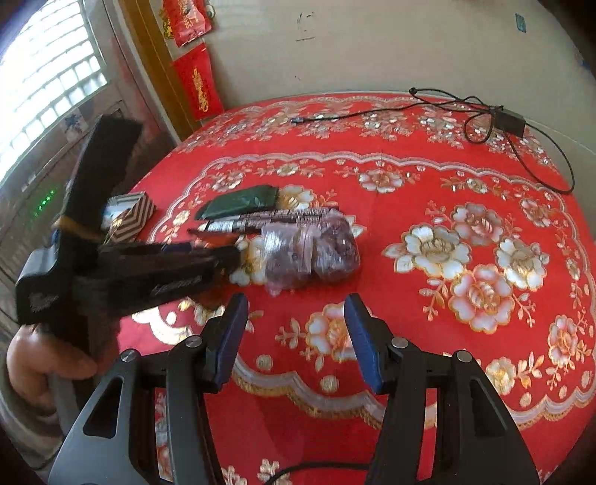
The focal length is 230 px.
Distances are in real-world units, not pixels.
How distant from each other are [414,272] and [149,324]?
245 mm

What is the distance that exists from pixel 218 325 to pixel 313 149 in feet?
0.91

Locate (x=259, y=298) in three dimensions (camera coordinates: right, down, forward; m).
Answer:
(-0.029, 0.043, 0.177)

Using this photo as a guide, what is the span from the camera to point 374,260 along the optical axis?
0.17 m

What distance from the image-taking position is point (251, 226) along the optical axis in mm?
220

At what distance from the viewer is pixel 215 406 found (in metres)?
0.13

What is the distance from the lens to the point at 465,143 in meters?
0.24

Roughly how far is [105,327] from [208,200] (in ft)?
0.76

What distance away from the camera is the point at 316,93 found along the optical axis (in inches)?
19.63

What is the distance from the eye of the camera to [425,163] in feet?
0.76

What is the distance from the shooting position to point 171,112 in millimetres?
602

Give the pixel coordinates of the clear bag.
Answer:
(317, 250)

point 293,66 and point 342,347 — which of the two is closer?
point 342,347

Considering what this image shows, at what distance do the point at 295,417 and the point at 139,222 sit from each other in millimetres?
321

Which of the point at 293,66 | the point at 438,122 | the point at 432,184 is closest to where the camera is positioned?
the point at 432,184

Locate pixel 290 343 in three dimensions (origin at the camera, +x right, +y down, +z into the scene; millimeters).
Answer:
(-3, 68, 149)

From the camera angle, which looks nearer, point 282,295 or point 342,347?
point 342,347

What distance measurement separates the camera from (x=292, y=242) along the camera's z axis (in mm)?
155
